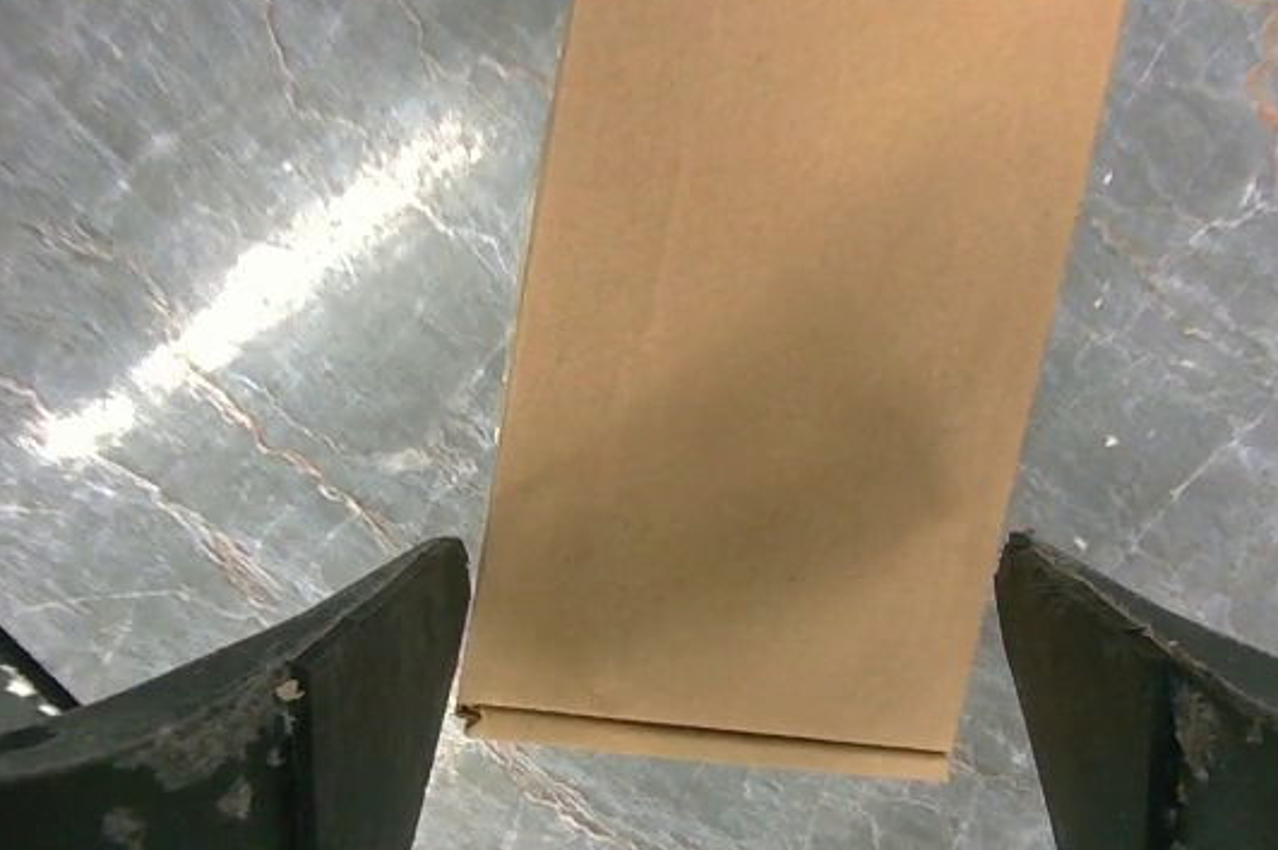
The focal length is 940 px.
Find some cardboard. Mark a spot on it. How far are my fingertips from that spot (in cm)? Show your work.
Where the fingertips would meet: pixel (728, 563), depth ~ 14.9 cm
Cardboard: pixel (834, 75), depth ~ 14.2 cm
Forward = object depth - fingertip depth = 14.2 - 14.9 = -0.7 cm
Right of the fingertips ~ 1.6 cm
Down from the fingertips ~ -7.5 cm
Straight-line distance = sqrt(forward**2 + right**2 + down**2) = sqrt((-0.7)**2 + 1.6**2 + (-7.5)**2) = 7.7 cm
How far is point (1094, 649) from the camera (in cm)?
11.3
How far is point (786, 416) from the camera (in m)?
0.15
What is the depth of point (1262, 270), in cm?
23.0
